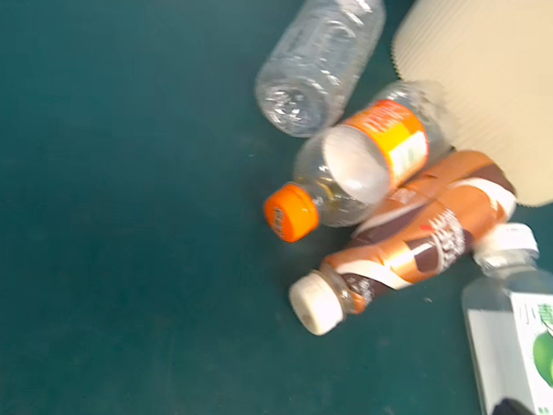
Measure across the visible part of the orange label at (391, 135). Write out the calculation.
True size: about 4.9 cm
Opposite edges: (370, 106), (417, 170)
Size in pixels = sqrt((417 - 370)^2 + (170 - 106)^2) = 79 px
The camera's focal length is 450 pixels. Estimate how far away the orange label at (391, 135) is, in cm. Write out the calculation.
Distance = focal length * true size / size in pixels = 450 * 4.9 / 79 = 27.9 cm
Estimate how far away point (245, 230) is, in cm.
29.5
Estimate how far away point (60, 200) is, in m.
0.27
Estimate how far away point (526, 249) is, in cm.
30.8
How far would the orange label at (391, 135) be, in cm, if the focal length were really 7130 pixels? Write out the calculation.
Distance = focal length * true size / size in pixels = 7130 * 4.9 / 79 = 442.2 cm
